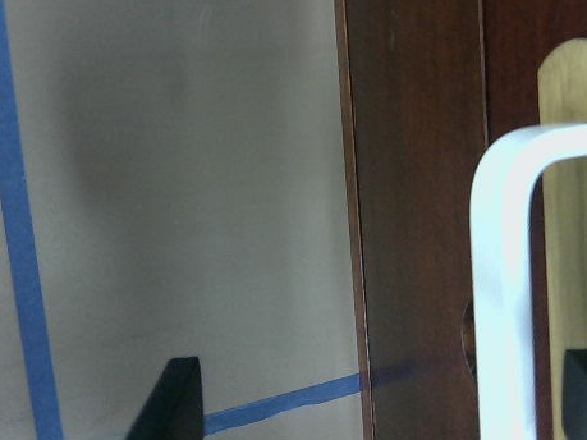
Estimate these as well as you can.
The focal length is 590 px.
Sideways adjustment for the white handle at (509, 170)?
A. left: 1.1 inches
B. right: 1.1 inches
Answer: B.
